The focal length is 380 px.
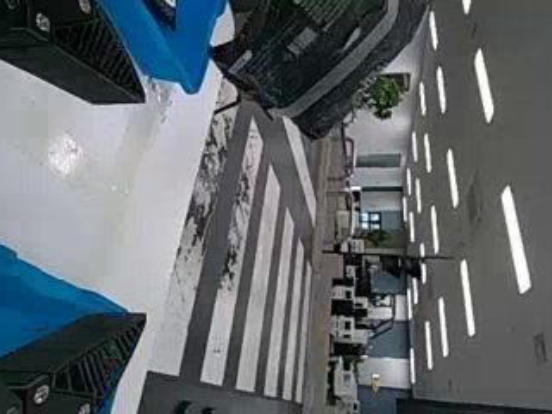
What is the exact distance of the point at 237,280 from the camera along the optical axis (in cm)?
309.1

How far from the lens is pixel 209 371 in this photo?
257.0 centimetres

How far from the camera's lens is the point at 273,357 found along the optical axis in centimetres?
417.9

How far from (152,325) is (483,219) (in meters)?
5.732

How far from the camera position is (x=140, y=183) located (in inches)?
20.94

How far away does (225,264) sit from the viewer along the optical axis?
111.90 inches

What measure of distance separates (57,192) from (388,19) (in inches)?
14.27

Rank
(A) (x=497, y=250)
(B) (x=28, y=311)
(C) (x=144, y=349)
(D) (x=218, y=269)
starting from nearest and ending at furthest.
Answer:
(B) (x=28, y=311)
(C) (x=144, y=349)
(D) (x=218, y=269)
(A) (x=497, y=250)

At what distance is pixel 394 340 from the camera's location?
34.443ft

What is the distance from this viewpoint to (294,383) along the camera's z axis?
5319 mm

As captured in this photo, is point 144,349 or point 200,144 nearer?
point 144,349

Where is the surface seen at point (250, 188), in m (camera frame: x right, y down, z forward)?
(-0.227, -0.166, 3.429)

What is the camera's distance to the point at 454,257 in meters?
6.832

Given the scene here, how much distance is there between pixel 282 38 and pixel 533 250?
4521 mm

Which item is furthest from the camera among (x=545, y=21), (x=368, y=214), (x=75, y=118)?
(x=368, y=214)

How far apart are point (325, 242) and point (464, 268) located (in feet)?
8.376

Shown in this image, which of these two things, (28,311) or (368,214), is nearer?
(28,311)

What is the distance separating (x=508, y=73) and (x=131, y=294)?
5299 millimetres

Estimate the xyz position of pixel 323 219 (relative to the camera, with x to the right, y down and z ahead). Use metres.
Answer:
(0.929, 0.252, 7.333)

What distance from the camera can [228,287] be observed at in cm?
289.4

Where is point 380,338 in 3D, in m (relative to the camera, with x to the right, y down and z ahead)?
(2.960, 3.745, 10.566)

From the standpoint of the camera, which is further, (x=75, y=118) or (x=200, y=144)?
(x=200, y=144)

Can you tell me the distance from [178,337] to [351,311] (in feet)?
25.626
